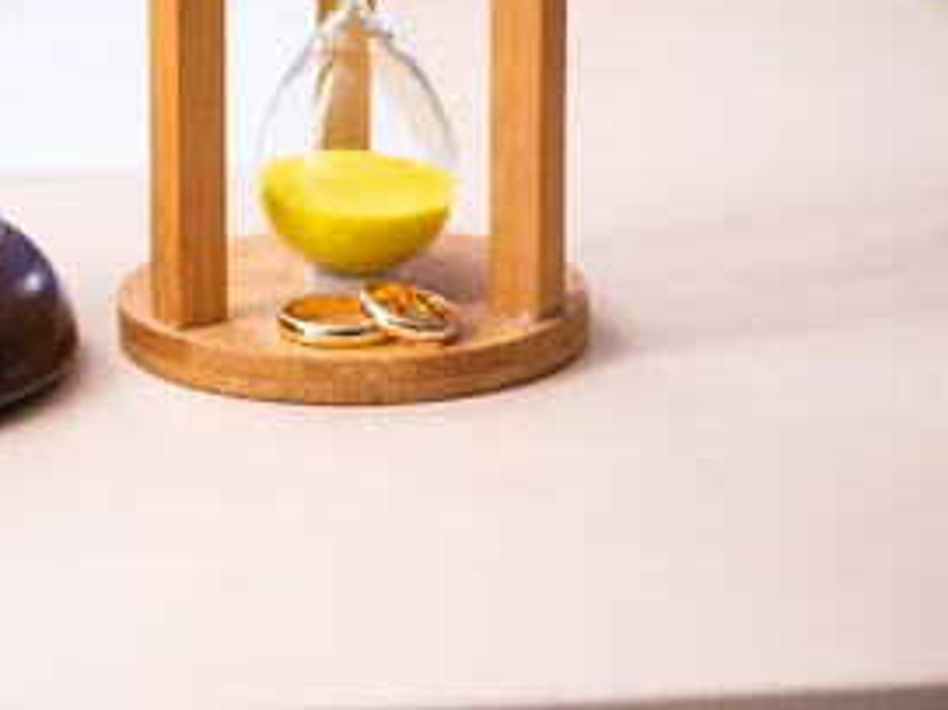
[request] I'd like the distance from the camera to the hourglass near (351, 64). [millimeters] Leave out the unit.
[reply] 996
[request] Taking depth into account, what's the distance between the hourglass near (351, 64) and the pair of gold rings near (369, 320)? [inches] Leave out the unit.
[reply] 2.2
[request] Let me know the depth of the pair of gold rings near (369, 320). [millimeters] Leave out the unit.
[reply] 966
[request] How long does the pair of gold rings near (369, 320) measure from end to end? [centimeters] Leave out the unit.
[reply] 3.4
